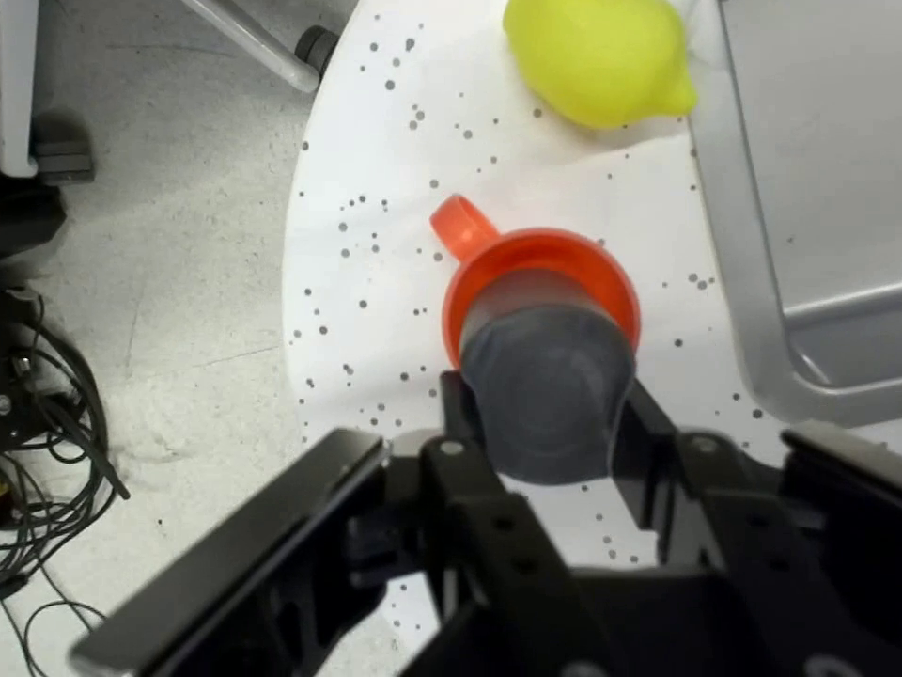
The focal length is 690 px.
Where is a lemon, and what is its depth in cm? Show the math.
Location: (598, 48)
Edge pixels: (517, 64), (686, 64)
Size in pixels = 686 − 517 = 169 px
Physical size ≈ 4.6 cm
Depth = focal length × physical size / size in pixels = 690 × 4.6 / 169 = 18.8 cm
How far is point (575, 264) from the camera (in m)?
0.196
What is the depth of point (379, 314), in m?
0.254
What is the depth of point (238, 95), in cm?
80.8
